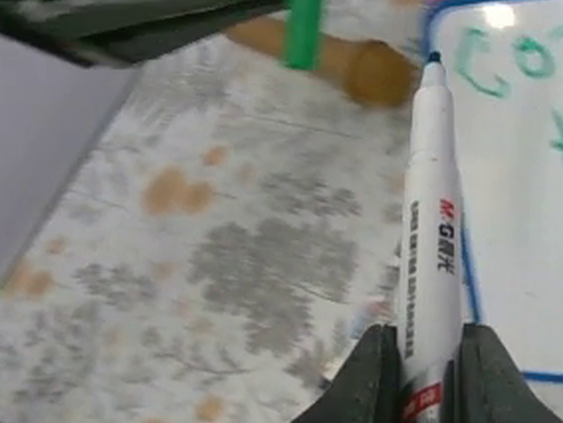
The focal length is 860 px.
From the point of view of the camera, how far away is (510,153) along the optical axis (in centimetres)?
41.7

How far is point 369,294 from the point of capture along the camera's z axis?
57.8cm

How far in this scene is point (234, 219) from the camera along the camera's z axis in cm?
68.8

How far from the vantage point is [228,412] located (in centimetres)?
60.3

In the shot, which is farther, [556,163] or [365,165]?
[365,165]

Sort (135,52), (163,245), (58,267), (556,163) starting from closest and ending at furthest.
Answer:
(135,52) → (556,163) → (163,245) → (58,267)

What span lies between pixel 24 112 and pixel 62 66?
2.30 inches

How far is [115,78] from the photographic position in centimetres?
93.9

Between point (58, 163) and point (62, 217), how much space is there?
124 millimetres

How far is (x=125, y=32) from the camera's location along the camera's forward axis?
29.2 centimetres

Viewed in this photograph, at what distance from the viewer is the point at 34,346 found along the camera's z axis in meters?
0.755

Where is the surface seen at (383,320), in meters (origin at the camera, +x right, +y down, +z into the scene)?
(0.068, 0.072, 0.559)

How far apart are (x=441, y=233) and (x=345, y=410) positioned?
47mm

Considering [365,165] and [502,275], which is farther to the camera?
[365,165]

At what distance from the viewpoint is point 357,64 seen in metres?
0.619

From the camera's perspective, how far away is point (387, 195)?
608 millimetres

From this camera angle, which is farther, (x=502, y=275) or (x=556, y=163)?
(x=502, y=275)

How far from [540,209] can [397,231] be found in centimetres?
17.8

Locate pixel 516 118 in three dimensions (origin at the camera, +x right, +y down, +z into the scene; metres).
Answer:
(0.115, -0.046, 0.408)

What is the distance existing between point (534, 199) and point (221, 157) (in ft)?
1.175

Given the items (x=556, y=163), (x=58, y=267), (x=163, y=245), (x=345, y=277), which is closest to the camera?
(x=556, y=163)

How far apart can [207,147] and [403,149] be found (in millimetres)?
195

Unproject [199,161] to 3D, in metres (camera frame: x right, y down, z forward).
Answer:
(-0.065, -0.041, 0.742)
